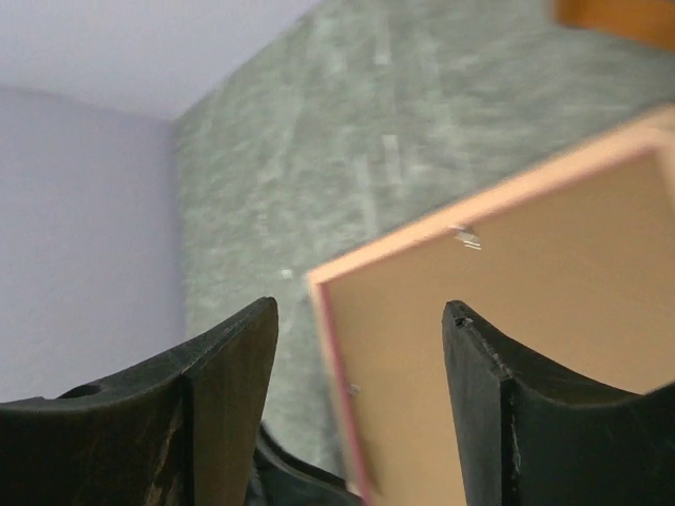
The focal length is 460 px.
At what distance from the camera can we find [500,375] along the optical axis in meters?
0.080

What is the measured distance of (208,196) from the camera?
688 millimetres

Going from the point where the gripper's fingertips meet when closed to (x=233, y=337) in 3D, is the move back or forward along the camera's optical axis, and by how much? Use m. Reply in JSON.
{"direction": "back", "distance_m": 0.042}

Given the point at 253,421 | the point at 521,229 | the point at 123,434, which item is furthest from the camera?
the point at 521,229

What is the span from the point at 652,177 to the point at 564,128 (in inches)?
2.39

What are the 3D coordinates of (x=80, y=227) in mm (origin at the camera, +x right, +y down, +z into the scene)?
(-380, -39, 712)

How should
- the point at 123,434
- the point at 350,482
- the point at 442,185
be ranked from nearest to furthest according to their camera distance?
the point at 123,434 < the point at 442,185 < the point at 350,482

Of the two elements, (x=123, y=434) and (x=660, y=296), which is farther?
(x=660, y=296)

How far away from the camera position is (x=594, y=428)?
0.044m

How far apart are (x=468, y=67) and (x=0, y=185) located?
64.7cm

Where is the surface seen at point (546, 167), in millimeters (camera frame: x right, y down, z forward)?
(132, -54, 277)

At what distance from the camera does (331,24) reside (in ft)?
1.467

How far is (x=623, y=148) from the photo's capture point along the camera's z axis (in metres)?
0.242

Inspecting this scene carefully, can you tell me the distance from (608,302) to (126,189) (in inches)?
28.10

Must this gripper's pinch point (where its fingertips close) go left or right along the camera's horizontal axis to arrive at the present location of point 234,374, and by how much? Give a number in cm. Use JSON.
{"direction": "left", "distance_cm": 3.1}

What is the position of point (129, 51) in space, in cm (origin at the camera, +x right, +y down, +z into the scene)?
(-25.2, -24.6, 57.7)

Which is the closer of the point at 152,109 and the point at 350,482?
the point at 350,482

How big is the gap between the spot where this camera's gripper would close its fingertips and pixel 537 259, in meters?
0.186

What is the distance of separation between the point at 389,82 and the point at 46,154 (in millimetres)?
556

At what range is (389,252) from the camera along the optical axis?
39.1cm

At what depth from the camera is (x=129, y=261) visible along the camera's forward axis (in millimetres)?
748

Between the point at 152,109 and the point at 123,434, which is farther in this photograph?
the point at 152,109

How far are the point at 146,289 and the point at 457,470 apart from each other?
23.05 inches

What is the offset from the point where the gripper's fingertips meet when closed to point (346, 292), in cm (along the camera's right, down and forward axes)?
(0.2, 2.0, 29.3)

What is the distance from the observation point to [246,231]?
601 millimetres

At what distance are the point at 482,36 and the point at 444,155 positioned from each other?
87 millimetres

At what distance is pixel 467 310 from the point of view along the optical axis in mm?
124
